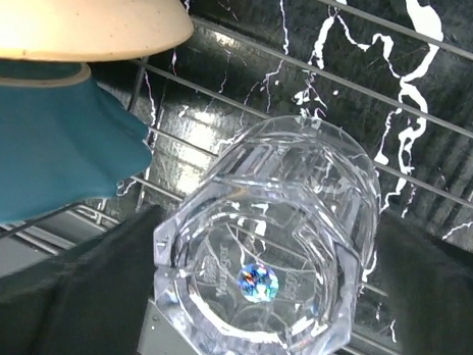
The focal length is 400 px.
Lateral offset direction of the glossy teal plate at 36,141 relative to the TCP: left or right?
left

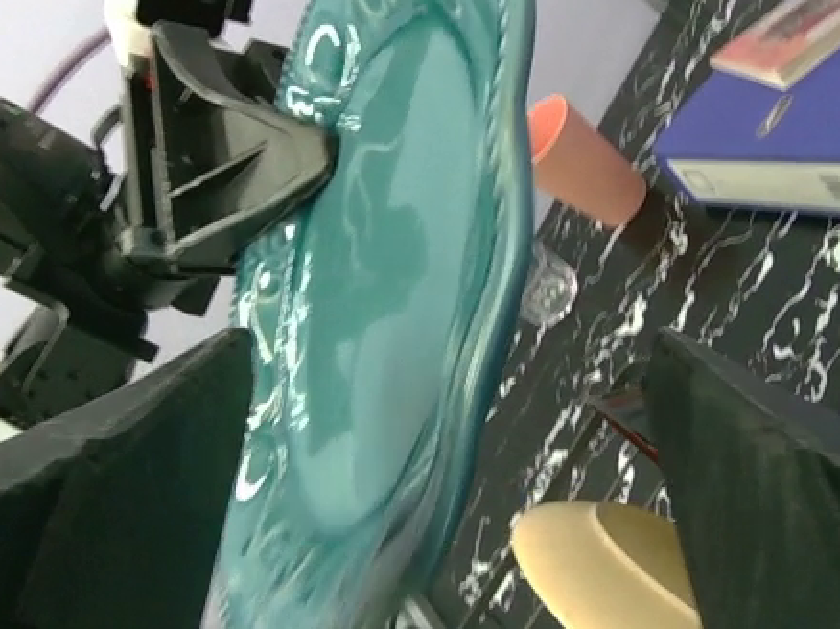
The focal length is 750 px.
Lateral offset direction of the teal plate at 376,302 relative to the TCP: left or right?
left

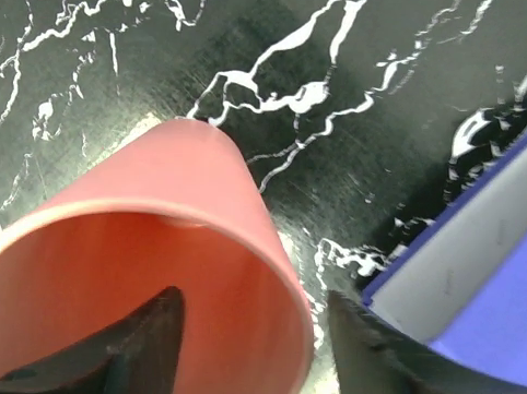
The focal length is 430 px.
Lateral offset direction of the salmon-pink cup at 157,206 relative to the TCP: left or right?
left

